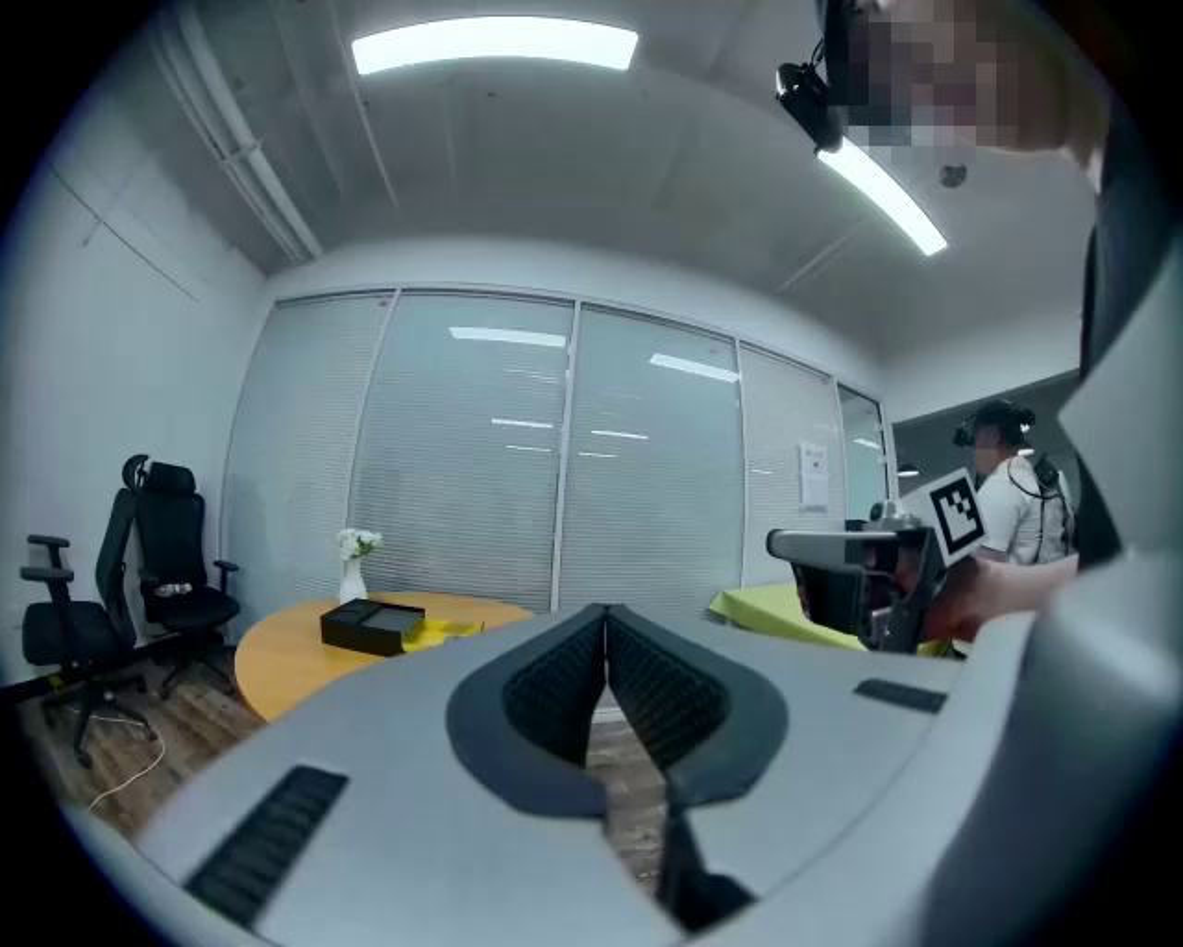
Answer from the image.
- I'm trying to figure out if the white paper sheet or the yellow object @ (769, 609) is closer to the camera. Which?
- Going with the yellow object.
